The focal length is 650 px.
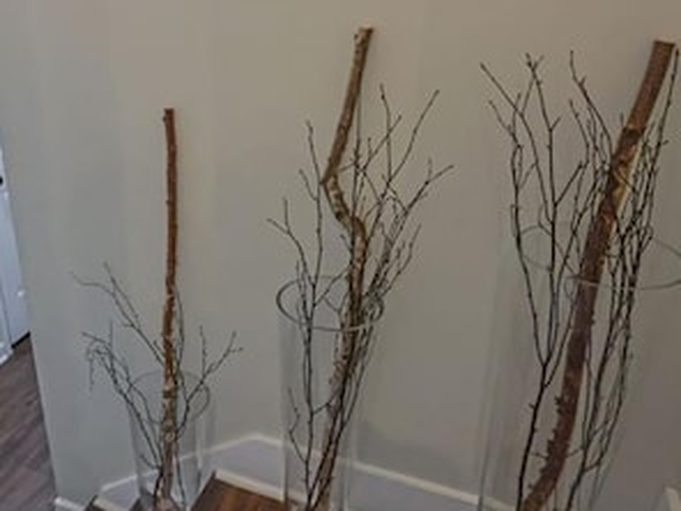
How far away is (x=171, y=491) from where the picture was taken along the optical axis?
5.93 ft

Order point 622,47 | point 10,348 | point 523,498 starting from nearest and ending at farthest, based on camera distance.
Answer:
point 622,47 < point 523,498 < point 10,348

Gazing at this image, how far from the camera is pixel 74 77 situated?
1400mm

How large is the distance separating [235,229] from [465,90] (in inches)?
22.1

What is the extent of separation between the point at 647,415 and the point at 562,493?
23 centimetres

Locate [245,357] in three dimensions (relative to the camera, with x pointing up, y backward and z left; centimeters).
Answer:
(-26, -164, 25)

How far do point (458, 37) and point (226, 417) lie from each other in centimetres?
109

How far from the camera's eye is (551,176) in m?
1.25

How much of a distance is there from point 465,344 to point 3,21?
1.27 meters

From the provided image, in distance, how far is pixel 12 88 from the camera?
1.45m

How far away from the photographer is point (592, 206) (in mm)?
1230

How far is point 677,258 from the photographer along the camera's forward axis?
1.26 m

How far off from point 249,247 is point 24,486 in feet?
5.44

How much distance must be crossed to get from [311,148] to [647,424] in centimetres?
84

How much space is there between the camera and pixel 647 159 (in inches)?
46.6

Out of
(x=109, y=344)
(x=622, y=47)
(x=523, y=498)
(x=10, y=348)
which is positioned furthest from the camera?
(x=10, y=348)

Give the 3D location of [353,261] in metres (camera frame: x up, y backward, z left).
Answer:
(-0.01, -1.36, -0.01)

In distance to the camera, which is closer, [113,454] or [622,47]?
[622,47]

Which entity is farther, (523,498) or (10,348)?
(10,348)

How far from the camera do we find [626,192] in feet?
3.87

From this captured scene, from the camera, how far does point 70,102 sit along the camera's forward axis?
4.69 feet

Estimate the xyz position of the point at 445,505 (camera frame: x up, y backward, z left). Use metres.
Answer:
(-0.59, -1.63, -0.22)
